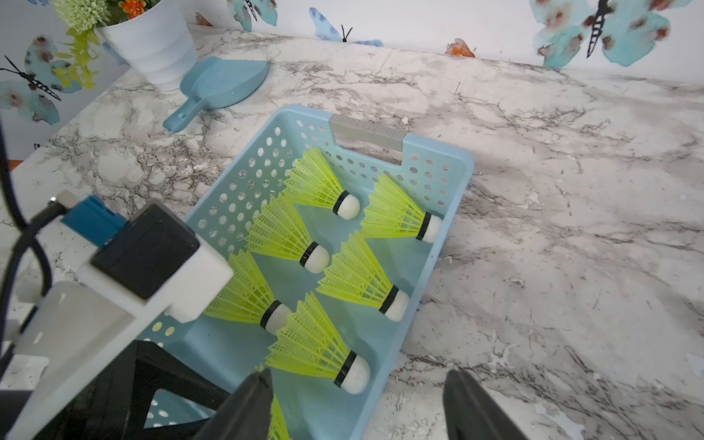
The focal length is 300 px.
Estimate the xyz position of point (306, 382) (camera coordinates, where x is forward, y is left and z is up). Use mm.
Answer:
(252, 39, -131)

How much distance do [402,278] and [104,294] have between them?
0.228 meters

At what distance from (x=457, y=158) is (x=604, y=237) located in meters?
0.165

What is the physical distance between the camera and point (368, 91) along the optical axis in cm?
44.1

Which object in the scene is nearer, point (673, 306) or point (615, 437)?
point (615, 437)

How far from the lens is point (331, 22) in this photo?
509mm

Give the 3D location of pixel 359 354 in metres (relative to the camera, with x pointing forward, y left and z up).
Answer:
(0.253, -0.006, -0.109)

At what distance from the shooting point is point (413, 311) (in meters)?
0.194

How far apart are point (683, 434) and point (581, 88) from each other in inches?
13.65

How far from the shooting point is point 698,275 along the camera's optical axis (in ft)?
0.813

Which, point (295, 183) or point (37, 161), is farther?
point (37, 161)

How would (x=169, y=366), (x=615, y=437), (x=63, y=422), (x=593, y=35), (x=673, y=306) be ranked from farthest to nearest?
(x=593, y=35)
(x=673, y=306)
(x=615, y=437)
(x=169, y=366)
(x=63, y=422)

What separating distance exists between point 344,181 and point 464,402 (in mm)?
273

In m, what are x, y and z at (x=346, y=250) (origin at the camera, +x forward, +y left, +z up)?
(0.280, 0.005, -0.027)

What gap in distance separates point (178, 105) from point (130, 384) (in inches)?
19.56

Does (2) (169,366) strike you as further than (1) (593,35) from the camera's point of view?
No

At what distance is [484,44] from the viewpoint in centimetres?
42.5

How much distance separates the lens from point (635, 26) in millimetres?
340

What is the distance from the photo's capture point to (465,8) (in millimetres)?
404

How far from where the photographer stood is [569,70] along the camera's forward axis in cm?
39.6

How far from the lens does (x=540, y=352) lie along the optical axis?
238 mm

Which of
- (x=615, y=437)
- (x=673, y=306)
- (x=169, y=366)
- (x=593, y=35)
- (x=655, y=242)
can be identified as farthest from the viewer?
(x=593, y=35)

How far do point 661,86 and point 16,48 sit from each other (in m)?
0.970
